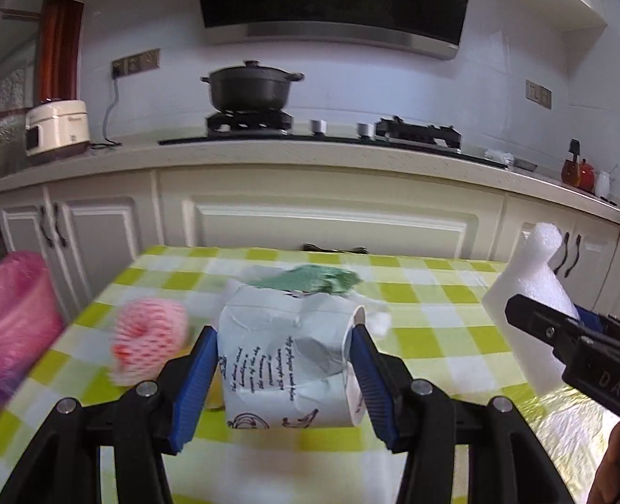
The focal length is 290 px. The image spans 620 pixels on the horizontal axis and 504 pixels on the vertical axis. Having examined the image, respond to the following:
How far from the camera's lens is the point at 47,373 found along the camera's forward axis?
21.3 cm

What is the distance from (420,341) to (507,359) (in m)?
0.128

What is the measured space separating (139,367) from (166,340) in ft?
0.122

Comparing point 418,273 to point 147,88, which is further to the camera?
point 147,88

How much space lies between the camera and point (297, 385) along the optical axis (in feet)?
0.311

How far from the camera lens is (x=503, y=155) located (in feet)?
2.809

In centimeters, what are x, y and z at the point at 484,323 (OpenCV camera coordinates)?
(25.7, 10.1, 36.1)

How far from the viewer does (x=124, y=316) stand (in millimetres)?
238

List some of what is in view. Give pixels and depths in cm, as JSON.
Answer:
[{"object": "checked table", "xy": [427, 341], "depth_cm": 33.0}]

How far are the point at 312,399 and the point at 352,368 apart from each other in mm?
18

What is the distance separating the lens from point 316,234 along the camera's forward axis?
570 mm

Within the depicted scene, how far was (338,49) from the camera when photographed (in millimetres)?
874

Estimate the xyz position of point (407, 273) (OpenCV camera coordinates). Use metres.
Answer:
(0.172, 0.036, 0.492)

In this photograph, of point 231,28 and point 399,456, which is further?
point 231,28

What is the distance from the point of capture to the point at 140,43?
829mm

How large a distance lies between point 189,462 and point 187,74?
1197 millimetres

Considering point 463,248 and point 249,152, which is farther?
point 463,248

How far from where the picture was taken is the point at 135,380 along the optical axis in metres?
0.212
